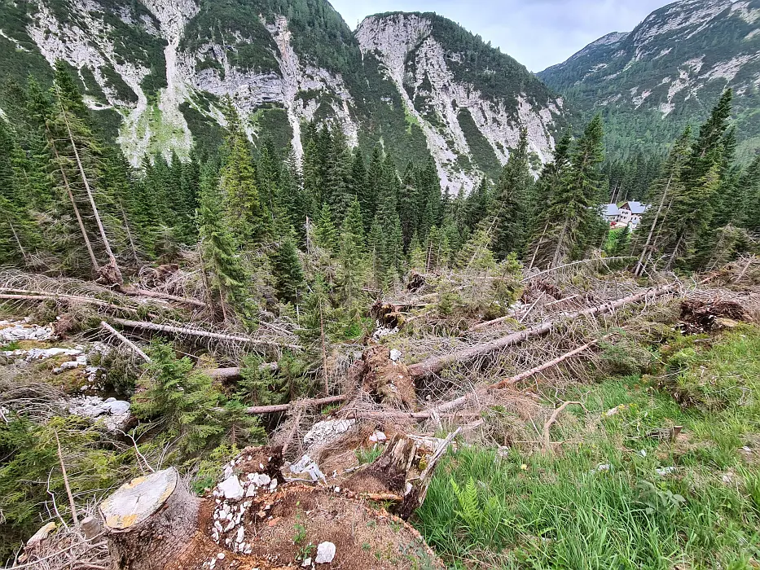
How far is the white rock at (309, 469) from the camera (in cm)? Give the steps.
Opposite edges: (290, 472), (322, 472)
True span: about 35.1 cm
Span in the image = 322 - 290 = 32 px
Focal length: about 300 px
Depth = focal length * true span / span in the image = 300 * 35.1 / 32 = 329.1 cm
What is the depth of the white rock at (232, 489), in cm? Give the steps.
Opposite edges: (226, 478), (239, 500)
True span: about 23.3 cm
Span in the image = sqrt((239 - 226)^2 + (500 - 478)^2) = 26 px
Depth = focal length * true span / span in the image = 300 * 23.3 / 26 = 268.8 cm
